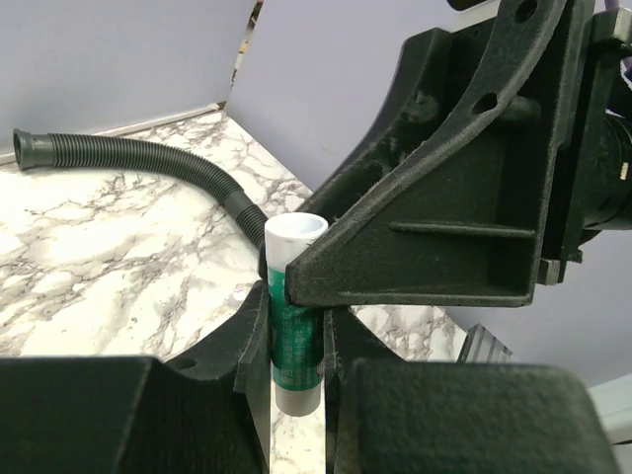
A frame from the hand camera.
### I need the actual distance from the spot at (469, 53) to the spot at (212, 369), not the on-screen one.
~15.0 cm.

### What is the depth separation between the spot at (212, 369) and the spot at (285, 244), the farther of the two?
~4.2 cm.

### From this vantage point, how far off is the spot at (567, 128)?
~12.4 cm.

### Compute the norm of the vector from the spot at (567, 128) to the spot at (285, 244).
~9.8 cm.

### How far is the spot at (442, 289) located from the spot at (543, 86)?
~7.2 cm.

